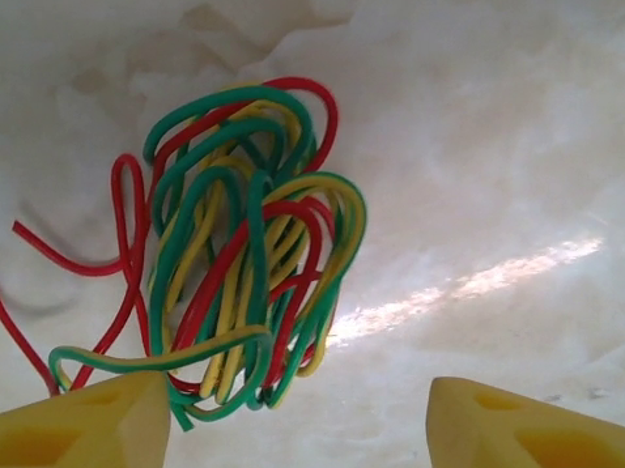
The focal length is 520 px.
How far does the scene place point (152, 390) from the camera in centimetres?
8.5

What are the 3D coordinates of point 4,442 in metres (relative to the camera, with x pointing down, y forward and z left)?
(0.028, 0.068, 0.042)

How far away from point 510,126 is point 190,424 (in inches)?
5.01

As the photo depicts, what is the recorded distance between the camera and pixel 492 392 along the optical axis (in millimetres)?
86

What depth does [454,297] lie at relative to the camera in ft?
0.549

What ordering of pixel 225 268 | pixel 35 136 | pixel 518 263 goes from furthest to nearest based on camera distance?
1. pixel 518 263
2. pixel 35 136
3. pixel 225 268

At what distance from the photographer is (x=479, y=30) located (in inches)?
5.73

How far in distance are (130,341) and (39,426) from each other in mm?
93

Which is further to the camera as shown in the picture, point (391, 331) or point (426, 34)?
point (391, 331)

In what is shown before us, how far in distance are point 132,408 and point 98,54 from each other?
0.340 ft

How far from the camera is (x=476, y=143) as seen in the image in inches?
6.08

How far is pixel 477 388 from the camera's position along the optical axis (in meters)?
0.087

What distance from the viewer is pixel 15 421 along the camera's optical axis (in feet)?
0.236

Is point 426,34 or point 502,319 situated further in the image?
point 502,319

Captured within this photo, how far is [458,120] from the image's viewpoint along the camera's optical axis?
0.152 m

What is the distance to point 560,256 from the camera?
0.546ft

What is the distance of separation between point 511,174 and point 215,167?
90mm

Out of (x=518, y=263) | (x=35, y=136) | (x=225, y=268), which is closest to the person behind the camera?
(x=225, y=268)

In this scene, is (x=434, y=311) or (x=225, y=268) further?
(x=434, y=311)

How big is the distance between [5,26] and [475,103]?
13.4cm

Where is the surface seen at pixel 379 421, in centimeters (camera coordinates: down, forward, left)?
(6.3, 17.8, -2.3)

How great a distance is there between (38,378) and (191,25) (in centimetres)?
12.0

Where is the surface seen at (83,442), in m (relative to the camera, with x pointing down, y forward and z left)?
(0.028, 0.068, 0.030)
